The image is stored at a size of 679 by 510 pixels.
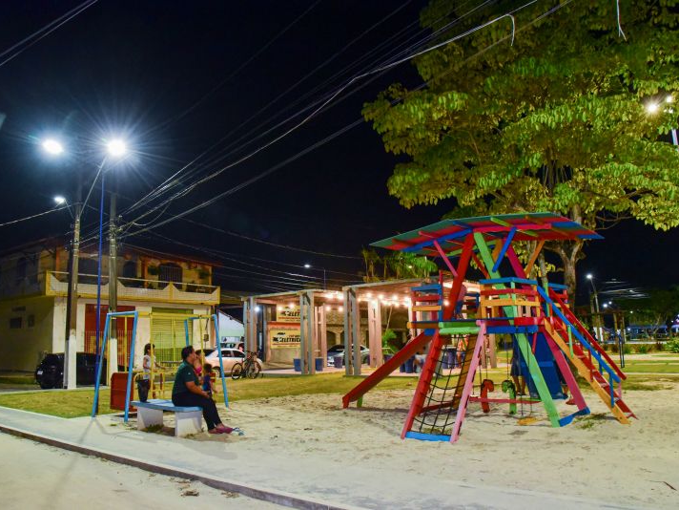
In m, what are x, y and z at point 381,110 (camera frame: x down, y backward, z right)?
(-3.49, -13.36, 1.02)

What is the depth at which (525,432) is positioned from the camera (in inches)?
366

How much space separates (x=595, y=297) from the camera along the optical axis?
5298 cm

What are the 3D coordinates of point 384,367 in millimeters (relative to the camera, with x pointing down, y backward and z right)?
(2424, -11954, 978)

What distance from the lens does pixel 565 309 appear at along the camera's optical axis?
11.7 m

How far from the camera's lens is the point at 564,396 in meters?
12.7

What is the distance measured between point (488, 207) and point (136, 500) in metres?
12.9

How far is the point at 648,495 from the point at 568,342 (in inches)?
233

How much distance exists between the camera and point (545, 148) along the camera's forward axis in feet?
44.0

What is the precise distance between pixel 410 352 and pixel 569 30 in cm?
832

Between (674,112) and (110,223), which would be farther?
(110,223)

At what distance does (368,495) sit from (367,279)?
32.3 m

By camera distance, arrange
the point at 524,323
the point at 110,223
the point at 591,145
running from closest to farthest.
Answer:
the point at 524,323 → the point at 591,145 → the point at 110,223

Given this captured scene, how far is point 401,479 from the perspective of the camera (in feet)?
20.2

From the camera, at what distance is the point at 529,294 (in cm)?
977

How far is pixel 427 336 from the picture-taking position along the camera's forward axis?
11060 millimetres

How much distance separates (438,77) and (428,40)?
4.01 ft

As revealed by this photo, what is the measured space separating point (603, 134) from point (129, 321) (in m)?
29.8

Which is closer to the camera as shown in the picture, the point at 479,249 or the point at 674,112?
the point at 479,249

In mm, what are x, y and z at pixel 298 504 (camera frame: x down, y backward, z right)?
(2494, -5514, -415)

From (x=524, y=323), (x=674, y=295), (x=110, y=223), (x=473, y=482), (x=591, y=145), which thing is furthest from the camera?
(x=674, y=295)

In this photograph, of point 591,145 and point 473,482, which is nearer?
point 473,482

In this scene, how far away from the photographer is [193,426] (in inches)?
379
